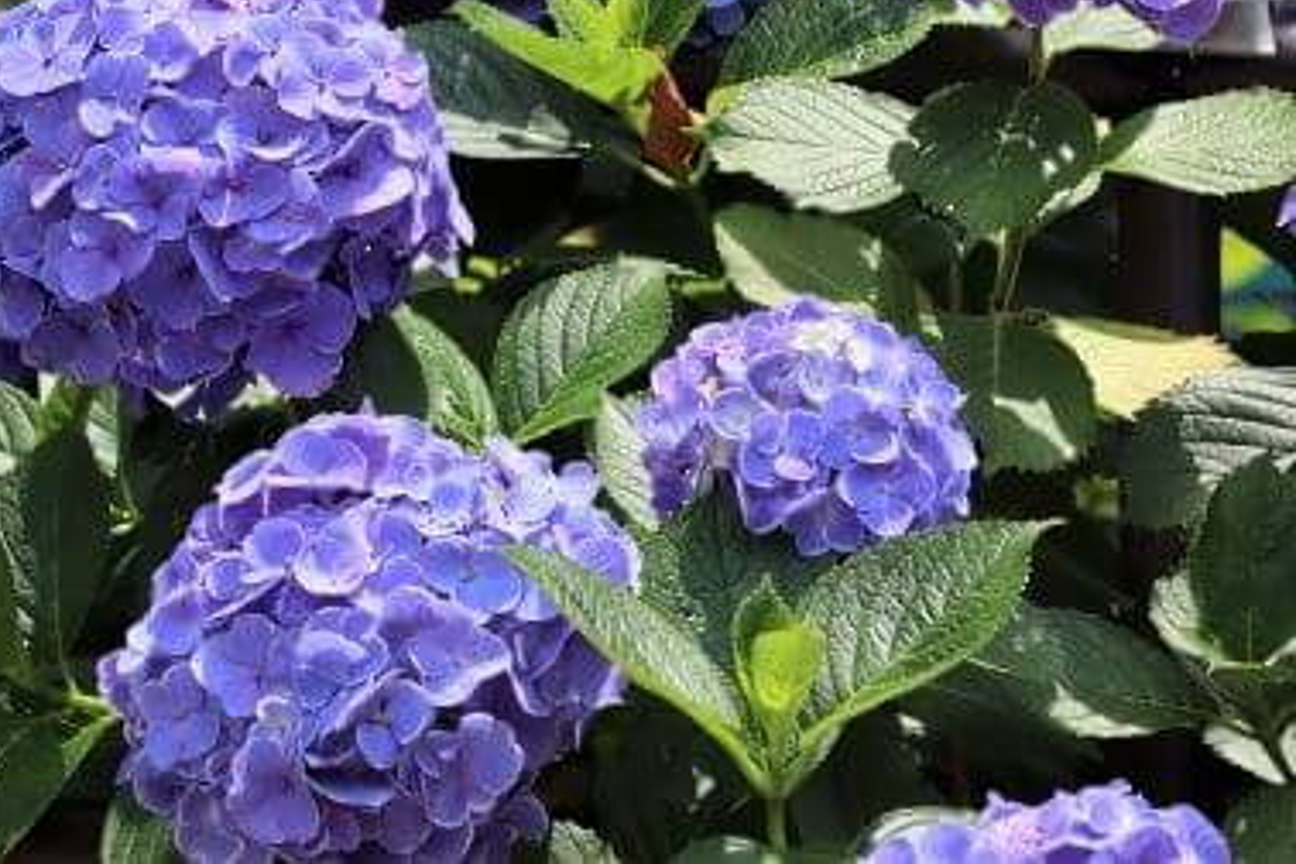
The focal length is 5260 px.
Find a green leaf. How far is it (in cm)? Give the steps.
Position in the image: (1081, 677)
Opposite edges: (948, 673), (1212, 704)
Apparent span = sqrt((1212 - 948)**2 + (704 - 673)**2) = 266 px
Actual span ~ 8.9 cm
Depth = focal length * actual span / apparent span = 5260 * 8.9 / 266 = 176.0 cm
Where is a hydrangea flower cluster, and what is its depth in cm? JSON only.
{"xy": [193, 173], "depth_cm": 174.9}
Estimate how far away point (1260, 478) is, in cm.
174.9
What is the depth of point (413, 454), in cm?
170.8
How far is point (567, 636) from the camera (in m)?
1.678
